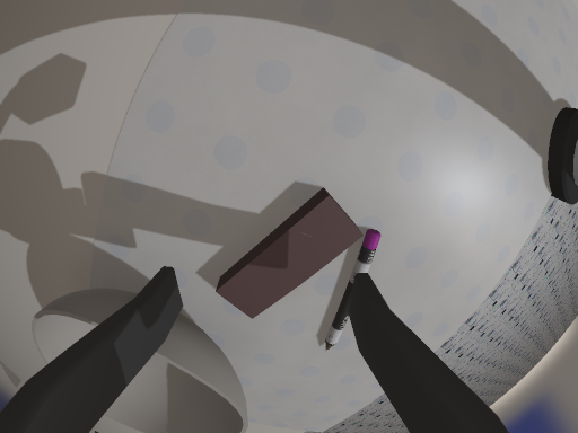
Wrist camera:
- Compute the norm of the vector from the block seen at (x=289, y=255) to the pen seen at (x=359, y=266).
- ~4.4cm
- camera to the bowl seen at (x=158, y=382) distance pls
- I'd estimate 17.1cm.
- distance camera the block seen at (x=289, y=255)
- Maybe 12.6cm.
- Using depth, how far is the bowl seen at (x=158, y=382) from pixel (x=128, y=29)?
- I'd say 26.9cm.
